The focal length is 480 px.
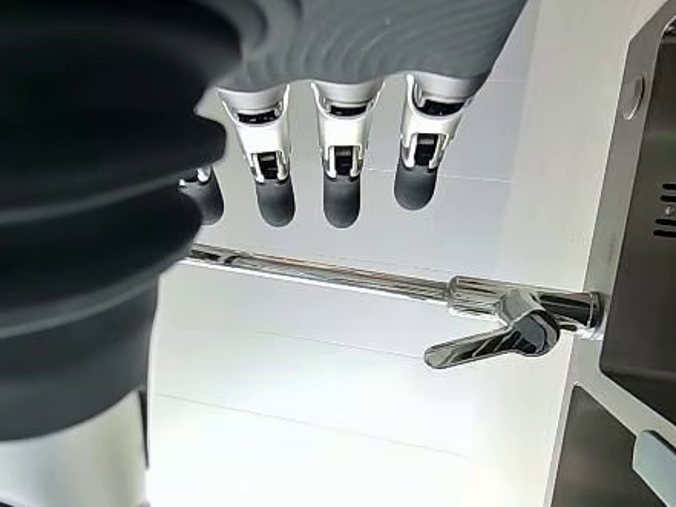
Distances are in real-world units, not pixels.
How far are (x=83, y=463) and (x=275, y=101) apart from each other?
100 millimetres

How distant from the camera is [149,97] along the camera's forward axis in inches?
2.37

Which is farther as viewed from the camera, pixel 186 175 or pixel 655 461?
pixel 655 461

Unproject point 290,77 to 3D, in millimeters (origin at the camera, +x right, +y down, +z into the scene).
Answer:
(-11, -39, 108)

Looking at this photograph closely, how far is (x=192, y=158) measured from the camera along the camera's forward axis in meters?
0.069

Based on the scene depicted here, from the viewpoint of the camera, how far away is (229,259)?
1.557 ft

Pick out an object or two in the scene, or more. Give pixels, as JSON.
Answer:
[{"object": "tap", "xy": [509, 327]}]

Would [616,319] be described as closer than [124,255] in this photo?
No

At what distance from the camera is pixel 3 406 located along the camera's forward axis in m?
0.061

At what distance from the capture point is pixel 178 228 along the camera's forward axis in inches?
2.81

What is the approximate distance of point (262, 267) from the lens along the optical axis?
464mm

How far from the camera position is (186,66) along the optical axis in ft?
0.211

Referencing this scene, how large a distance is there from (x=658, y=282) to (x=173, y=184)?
47.5 centimetres

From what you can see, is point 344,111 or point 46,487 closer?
point 46,487

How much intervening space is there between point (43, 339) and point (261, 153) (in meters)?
0.112

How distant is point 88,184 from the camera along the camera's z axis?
5.5 centimetres

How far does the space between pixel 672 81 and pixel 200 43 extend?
0.468m

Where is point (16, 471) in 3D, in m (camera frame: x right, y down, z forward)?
(-0.046, 0.031, 0.067)
